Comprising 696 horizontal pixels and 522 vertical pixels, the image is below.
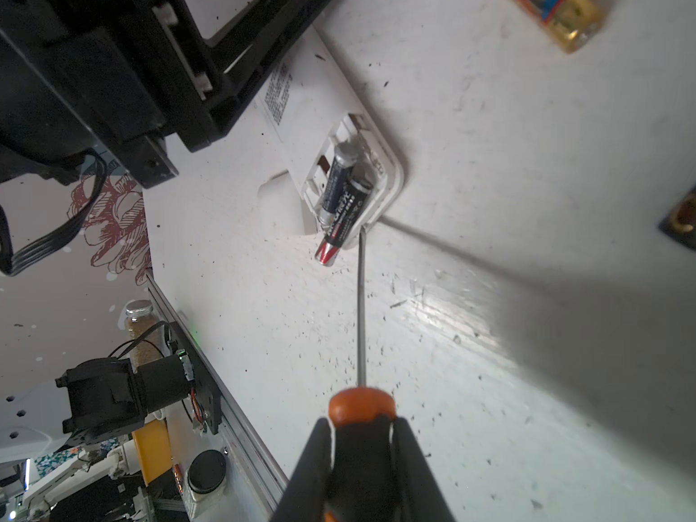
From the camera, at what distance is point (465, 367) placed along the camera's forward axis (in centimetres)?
12.0

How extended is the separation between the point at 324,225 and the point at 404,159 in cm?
4.6

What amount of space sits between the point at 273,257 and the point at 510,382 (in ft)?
0.56

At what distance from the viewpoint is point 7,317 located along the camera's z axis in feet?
1.86

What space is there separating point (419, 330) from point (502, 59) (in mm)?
99

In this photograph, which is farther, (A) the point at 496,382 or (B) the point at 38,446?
(B) the point at 38,446

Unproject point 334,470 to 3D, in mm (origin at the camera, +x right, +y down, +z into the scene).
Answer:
(-3, 46, 72)

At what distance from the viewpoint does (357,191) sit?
0.402ft

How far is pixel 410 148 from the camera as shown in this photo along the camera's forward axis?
121 millimetres

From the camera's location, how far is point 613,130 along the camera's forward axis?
7.4 centimetres

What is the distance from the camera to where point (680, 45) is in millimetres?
64

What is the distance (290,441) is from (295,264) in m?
0.15

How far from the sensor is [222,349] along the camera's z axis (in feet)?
1.19

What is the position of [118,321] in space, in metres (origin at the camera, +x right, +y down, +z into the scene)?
(-0.495, 0.121, 0.681)

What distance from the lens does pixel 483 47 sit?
94 millimetres

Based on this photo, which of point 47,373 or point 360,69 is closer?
point 360,69

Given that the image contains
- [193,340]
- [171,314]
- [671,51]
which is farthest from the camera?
[171,314]

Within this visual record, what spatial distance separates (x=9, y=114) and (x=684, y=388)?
214 mm

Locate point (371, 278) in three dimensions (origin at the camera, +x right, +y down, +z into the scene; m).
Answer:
(0.012, 0.008, 0.152)

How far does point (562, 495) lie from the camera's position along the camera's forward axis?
3.92 inches

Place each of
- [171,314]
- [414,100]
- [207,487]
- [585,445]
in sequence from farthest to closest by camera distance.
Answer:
1. [171,314]
2. [207,487]
3. [414,100]
4. [585,445]

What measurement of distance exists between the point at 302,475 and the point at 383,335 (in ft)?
0.30

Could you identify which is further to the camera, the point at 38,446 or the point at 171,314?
the point at 171,314
